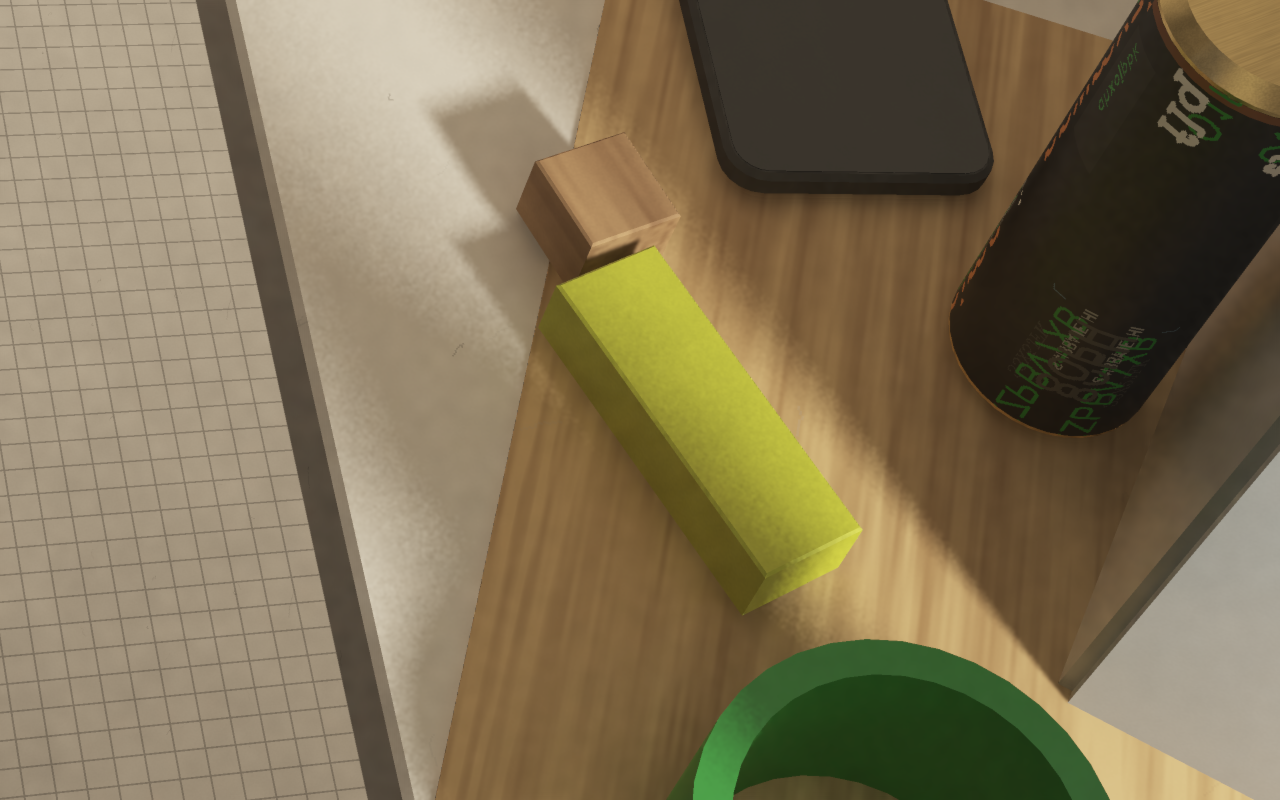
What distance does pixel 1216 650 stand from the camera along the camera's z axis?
65.3 cm

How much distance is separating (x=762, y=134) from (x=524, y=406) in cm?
10.3

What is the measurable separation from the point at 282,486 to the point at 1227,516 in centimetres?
83.8

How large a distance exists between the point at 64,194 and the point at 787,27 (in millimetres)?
765

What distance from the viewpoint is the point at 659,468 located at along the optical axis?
2.237 ft

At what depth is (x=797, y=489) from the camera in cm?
67.6

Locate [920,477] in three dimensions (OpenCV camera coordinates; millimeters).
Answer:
(66, 18, 711)

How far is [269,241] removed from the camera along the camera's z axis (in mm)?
710

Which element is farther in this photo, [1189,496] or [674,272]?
[674,272]

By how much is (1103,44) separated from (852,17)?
0.249 feet

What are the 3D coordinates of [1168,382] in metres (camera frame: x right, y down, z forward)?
(0.131, -0.004, 0.748)

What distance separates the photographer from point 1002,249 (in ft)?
2.31

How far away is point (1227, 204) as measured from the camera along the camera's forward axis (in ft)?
2.12

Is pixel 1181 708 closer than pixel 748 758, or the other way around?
pixel 748 758

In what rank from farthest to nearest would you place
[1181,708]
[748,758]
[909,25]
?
[909,25] > [1181,708] > [748,758]

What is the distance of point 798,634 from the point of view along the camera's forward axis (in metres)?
0.68

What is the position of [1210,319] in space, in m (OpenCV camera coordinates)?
(0.140, -0.020, 0.742)

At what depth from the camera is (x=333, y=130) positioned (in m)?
0.72

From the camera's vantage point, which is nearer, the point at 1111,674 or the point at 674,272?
the point at 1111,674

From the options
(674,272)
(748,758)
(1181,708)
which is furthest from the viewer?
(674,272)

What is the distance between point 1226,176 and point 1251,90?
25 millimetres

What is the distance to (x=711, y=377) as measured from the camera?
687mm
